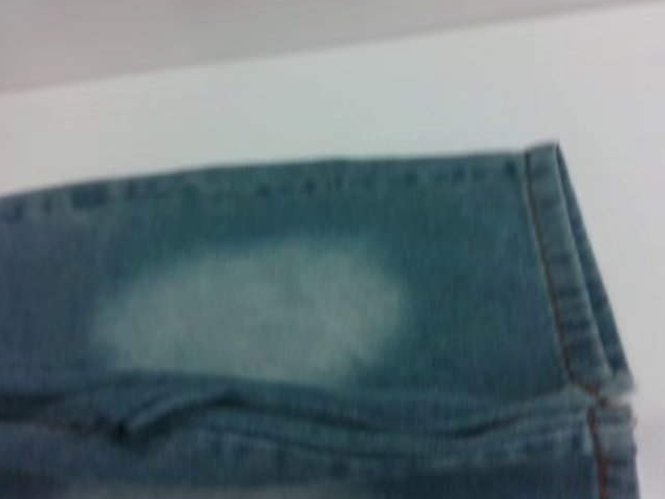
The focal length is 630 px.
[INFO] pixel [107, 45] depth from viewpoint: 48 cm.
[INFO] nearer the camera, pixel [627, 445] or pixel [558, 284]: Pixel [627, 445].
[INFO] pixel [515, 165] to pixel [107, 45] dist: 32 cm.
